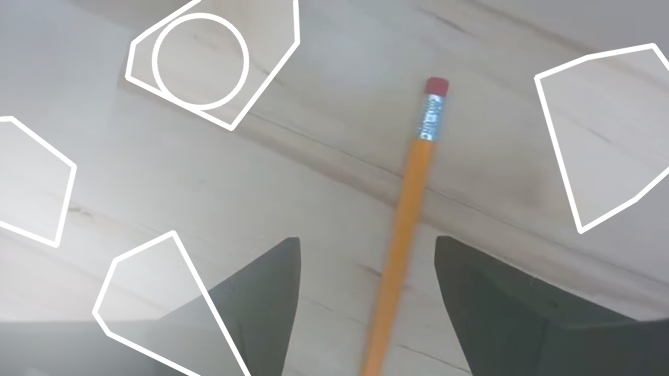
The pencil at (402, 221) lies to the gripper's right.
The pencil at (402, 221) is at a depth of 12.0 cm.
